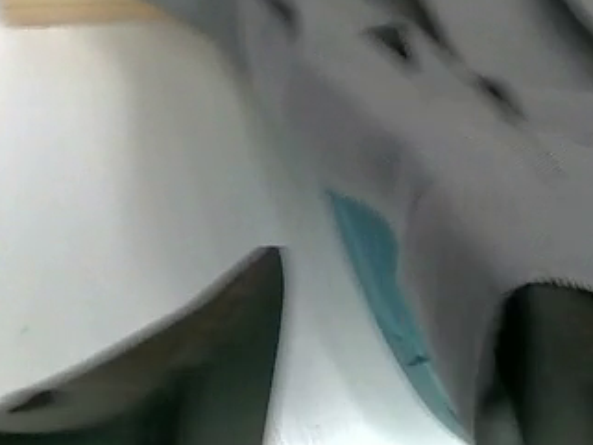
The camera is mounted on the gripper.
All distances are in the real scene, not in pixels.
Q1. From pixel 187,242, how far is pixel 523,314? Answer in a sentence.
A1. In the real scene, pixel 187,242 and pixel 523,314 are separated by 26.6cm, point to point.

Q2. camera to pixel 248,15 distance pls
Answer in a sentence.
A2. The z-distance from the camera to pixel 248,15 is 30.0cm.

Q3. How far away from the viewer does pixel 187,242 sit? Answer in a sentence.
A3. The range from the camera to pixel 187,242 is 37.4cm.

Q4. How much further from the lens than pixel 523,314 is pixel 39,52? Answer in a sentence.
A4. Pixel 39,52 is more remote from the camera than pixel 523,314 by 25.4cm.

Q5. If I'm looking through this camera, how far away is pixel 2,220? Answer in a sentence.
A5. The z-distance from the camera to pixel 2,220 is 35.8cm.

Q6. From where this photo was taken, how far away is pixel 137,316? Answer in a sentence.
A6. In this image, the depth of pixel 137,316 is roughly 36.1cm.

